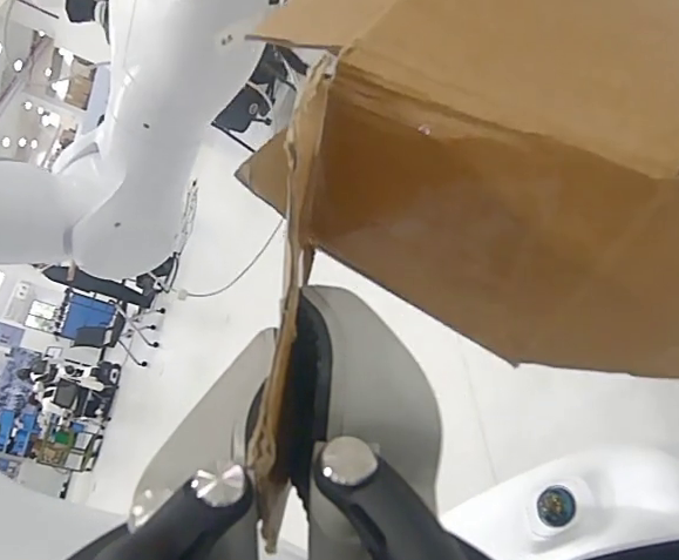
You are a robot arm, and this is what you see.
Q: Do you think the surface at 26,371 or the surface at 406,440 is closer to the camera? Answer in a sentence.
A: That would be the surface at 406,440.
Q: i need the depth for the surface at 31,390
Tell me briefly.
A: 4.46 m from the camera.
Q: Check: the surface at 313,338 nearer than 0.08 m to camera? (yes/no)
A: No.
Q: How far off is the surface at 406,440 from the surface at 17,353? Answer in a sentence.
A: I'd say 5.23 m.
